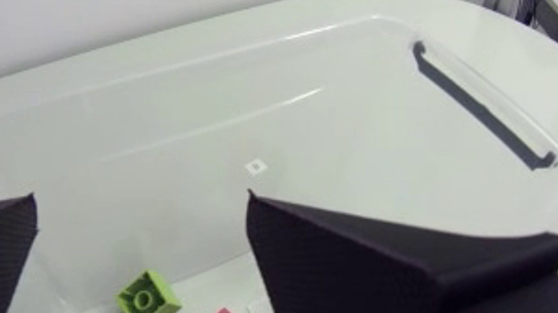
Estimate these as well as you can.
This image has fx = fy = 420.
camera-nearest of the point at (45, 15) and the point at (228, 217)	point at (228, 217)
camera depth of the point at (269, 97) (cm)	24.1
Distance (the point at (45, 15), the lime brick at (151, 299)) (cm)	36.6
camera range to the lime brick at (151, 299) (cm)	26.4
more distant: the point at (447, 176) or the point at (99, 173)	point at (447, 176)
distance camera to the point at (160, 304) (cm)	26.2
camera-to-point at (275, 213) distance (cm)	9.9
